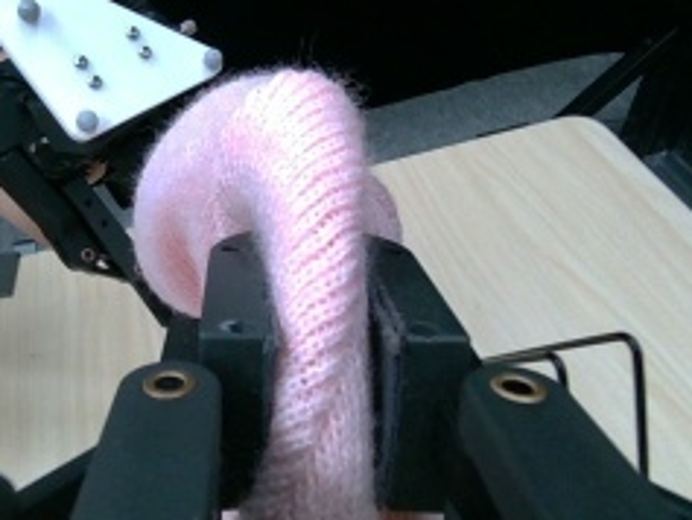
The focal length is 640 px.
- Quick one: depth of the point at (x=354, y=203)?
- 90 mm
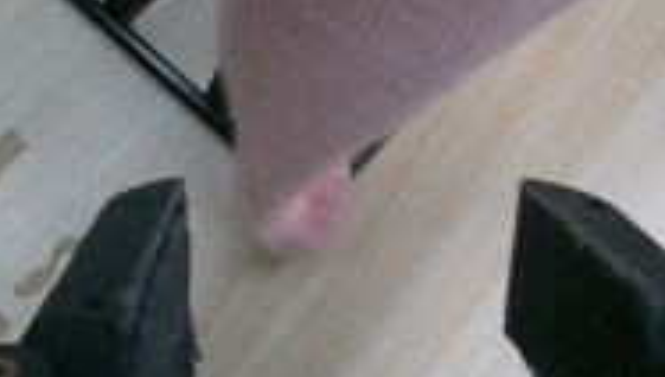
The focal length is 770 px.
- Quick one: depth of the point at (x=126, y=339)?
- 72 mm
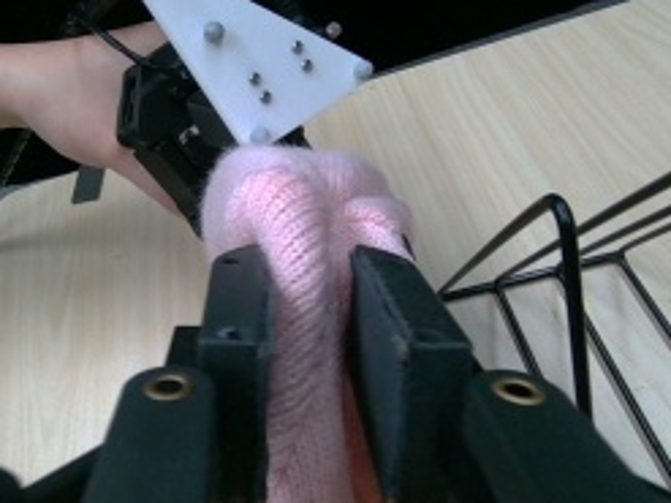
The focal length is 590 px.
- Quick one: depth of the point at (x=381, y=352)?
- 81 mm
